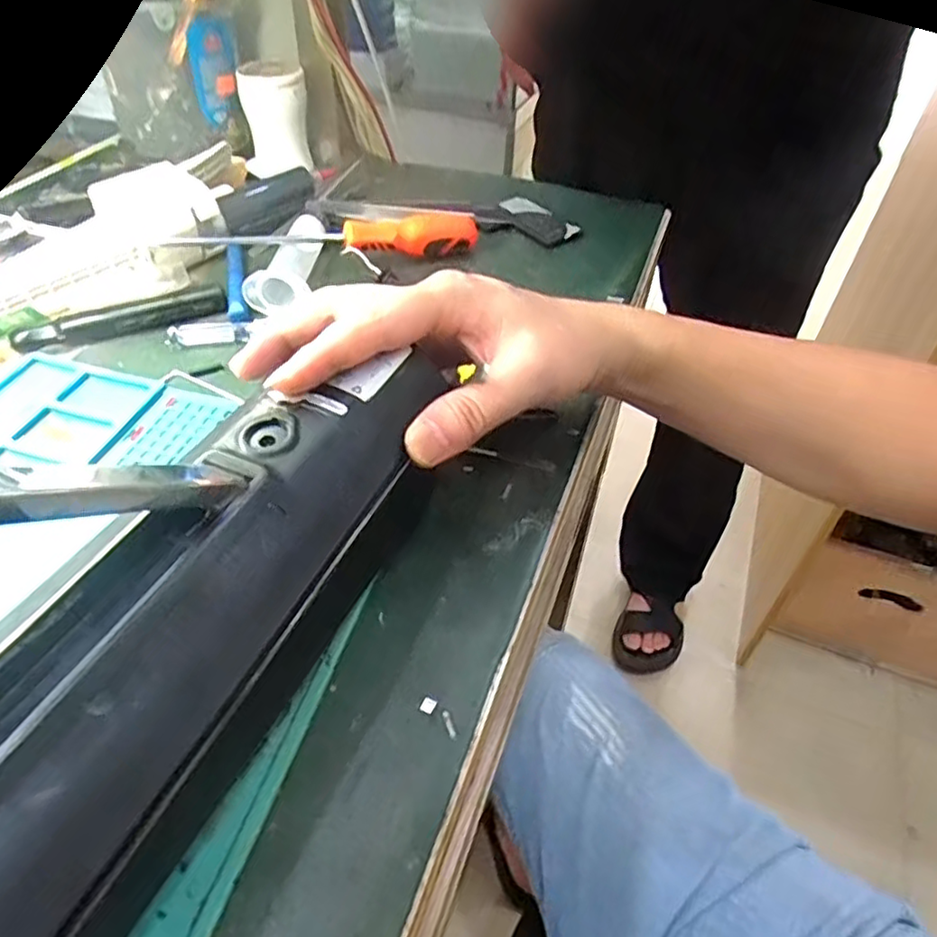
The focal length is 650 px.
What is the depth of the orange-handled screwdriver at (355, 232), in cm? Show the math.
Edge pixels: (157, 243), (477, 243)
Actual size parallel to the image plane ~ 22.3 cm
Size in pixels = 477 - 157 = 320 px
Distance from the camera = focal length * actual size / size in pixels = 650 * 22.3 / 320 = 45.3 cm
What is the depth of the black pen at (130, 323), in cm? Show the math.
Edge pixels: (12, 347), (226, 296)
Actual size parallel to the image plane ~ 13.6 cm
Size in pixels = sqrt((226 - 12)**2 + (347 - 296)**2) = 220 px
Distance from the camera = focal length * actual size / size in pixels = 650 * 13.6 / 220 = 40.2 cm
